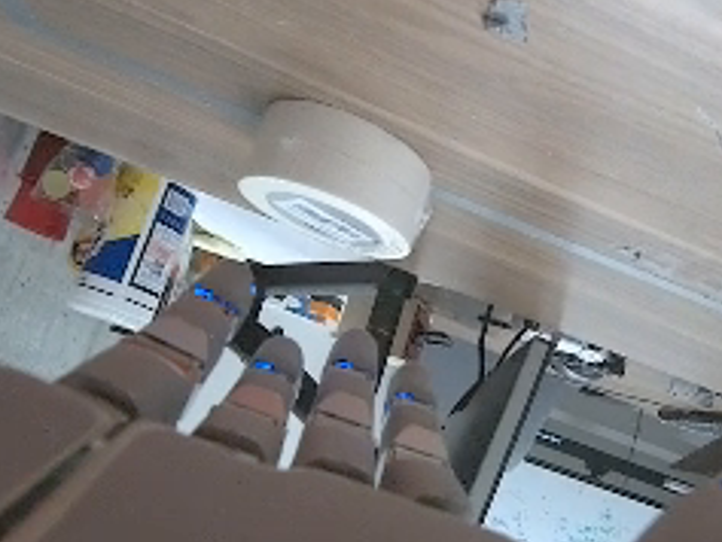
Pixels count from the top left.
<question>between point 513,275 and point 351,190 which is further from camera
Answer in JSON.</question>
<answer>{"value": "point 513,275"}</answer>
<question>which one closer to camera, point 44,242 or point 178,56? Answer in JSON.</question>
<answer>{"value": "point 178,56"}</answer>
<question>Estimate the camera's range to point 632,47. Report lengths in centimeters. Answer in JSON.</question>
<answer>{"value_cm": 24.9}</answer>
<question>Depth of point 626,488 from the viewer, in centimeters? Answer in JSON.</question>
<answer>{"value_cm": 207.2}</answer>
